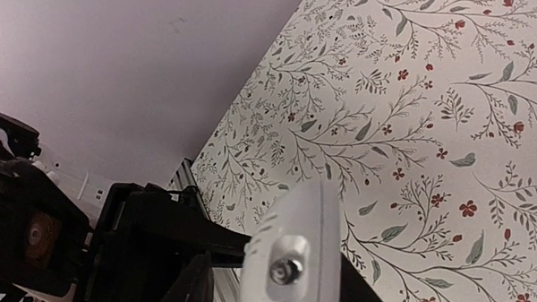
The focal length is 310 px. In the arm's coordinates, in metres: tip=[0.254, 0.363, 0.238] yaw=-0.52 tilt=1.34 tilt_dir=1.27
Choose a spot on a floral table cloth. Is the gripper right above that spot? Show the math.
Floral table cloth: at (399, 90)
Spot straight below the gripper: (440, 300)
Error right in the picture ≈ 0.037 m, ignoring height (the point only appears left of the landing spot because of the viewpoint)
Error up in the picture ≈ 0.250 m
Picture right, in the arm's axes = (cos(yaw), sin(yaw)) = (cos(-0.52), sin(-0.52)) = (0.868, -0.497)
Picture up, in the arm's axes = (-sin(yaw), cos(yaw)) = (0.497, 0.868)
Move = error right × picture right + error up × picture up = 0.037 × (0.868, -0.497) + 0.250 × (0.497, 0.868) = (0.156, 0.199) m
Target = tip + move = (0.254, 0.363) + (0.156, 0.199) = (0.410, 0.562) m
Distance to move = √(0.156² + 0.199²) = 0.253 m
Lined up (within 0.02 m)? 0.253 ≥ 0.02, so no
